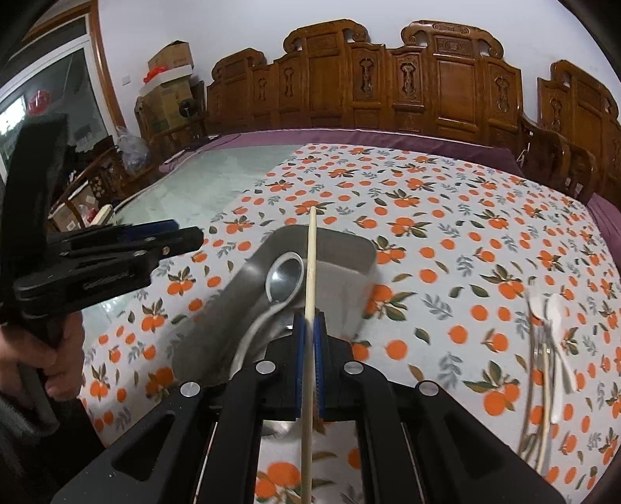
Looking through the camera, the spot at column 299, row 73 is about 1136 millimetres away.
Checking the spot at column 422, row 246 against the spot at column 273, row 56, the one with less depth is the spot at column 422, row 246.
Relative to the camera, the spot at column 352, row 84 sits at a depth of 1037 millimetres.
